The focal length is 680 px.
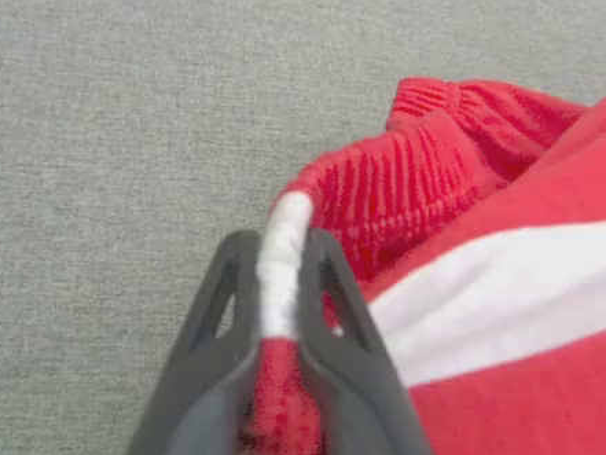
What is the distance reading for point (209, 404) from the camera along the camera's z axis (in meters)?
0.079

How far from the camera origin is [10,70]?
23.1 centimetres

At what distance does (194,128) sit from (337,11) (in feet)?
0.324

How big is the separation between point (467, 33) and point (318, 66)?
0.080m

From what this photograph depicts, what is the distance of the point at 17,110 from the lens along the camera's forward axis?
22.2 cm

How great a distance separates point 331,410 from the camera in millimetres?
83

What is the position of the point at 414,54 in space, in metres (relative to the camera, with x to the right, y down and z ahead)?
(0.047, -0.073, 0.286)

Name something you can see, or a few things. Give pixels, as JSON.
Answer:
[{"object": "ribbed waistband", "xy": [419, 147]}]

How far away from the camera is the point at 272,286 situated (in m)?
0.102

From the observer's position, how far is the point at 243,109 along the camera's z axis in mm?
245

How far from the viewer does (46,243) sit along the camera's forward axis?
0.197 metres

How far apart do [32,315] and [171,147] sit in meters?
0.074

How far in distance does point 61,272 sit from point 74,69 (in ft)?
0.278

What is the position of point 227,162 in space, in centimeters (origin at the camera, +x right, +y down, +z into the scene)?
(-2.6, -2.2, 23.0)

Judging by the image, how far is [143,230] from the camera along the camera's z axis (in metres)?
0.207
